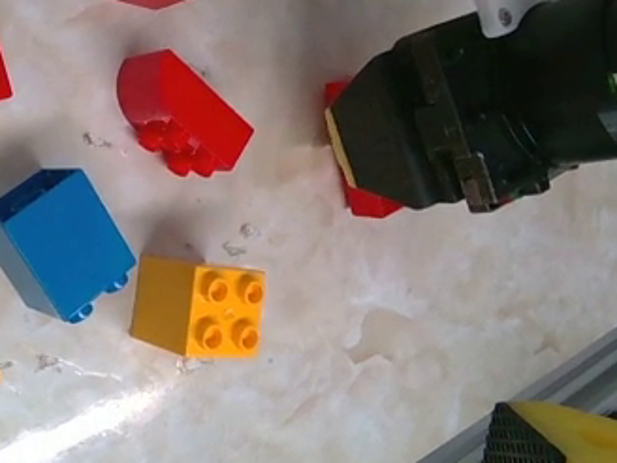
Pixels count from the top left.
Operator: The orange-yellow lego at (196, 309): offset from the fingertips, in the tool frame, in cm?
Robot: 0.6 to the left / 8.5 down / 13.8 forward
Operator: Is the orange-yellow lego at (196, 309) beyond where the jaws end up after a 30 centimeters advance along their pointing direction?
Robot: no
